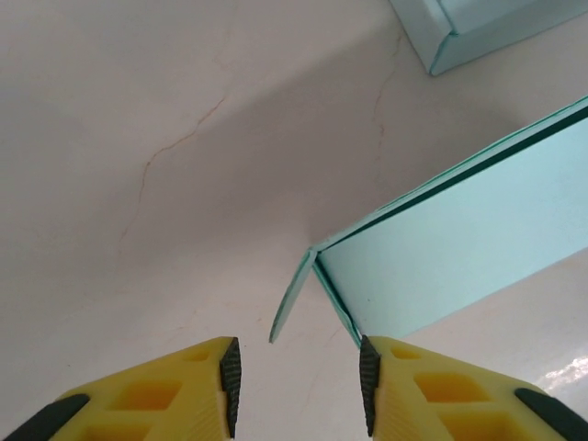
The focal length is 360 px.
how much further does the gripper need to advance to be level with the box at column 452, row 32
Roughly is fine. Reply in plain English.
Only counting the approach direction, the box at column 452, row 32 is forward of the fingertip plane by 15 cm.
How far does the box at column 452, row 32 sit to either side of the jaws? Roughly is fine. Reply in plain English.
Relative to the jaws, the side-to-side position of the box at column 452, row 32 is 8 cm right.
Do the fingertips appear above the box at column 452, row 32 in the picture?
No.
